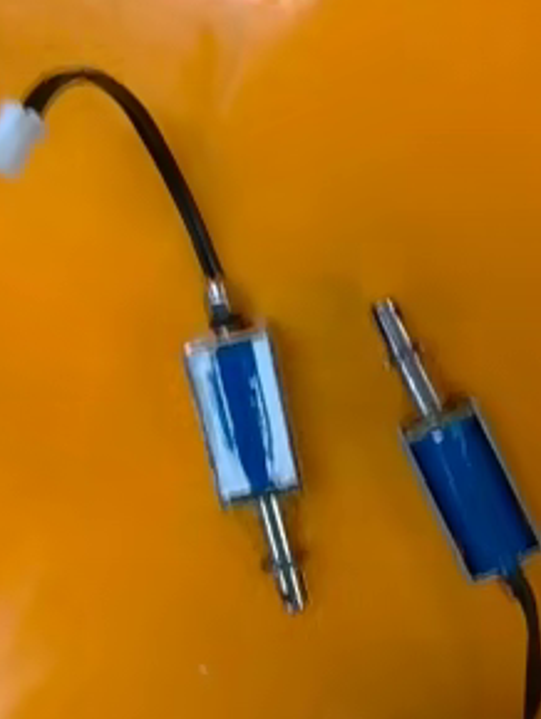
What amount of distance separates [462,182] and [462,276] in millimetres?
17

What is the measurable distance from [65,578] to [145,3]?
0.353ft

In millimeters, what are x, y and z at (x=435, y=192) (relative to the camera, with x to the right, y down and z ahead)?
(29, -30, 172)

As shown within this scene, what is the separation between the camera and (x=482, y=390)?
178mm

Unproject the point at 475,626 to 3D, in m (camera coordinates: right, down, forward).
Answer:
(0.040, 0.052, 0.188)

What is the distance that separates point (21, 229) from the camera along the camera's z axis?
0.179 m

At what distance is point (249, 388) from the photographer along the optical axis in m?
0.167

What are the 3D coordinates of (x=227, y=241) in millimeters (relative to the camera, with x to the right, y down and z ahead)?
(-8, -21, 176)

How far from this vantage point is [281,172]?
173 mm

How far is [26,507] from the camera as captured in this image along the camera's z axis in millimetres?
190

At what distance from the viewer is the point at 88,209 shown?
17.7cm

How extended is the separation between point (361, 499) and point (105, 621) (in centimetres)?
5.6

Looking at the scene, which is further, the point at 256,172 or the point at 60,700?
the point at 60,700

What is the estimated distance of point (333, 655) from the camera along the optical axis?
0.191m

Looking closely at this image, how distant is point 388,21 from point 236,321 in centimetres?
5.8

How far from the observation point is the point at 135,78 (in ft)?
0.563

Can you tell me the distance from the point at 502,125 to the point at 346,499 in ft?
0.243

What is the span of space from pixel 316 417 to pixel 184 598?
0.147 feet

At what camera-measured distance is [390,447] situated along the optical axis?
18.2cm

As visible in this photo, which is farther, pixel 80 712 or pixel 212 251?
pixel 80 712

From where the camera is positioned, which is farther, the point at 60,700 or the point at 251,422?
the point at 60,700
